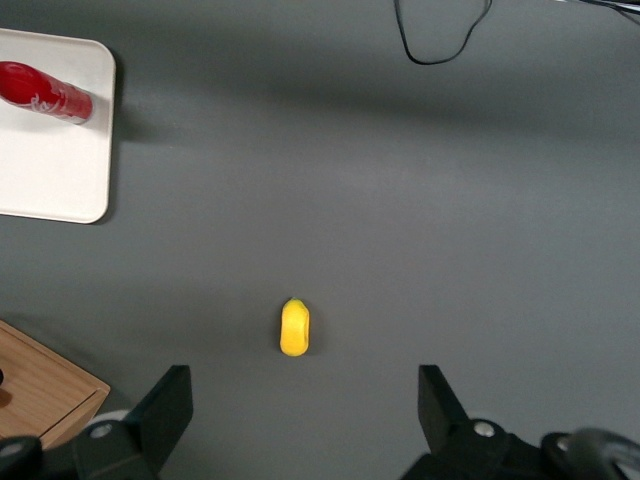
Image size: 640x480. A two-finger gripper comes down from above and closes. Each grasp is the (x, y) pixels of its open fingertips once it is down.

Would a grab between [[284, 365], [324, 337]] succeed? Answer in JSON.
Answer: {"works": false, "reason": "slips"}

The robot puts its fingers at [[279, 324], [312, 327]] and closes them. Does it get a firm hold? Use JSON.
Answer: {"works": true}

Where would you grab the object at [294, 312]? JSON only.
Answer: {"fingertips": [[276, 325], [314, 326]]}

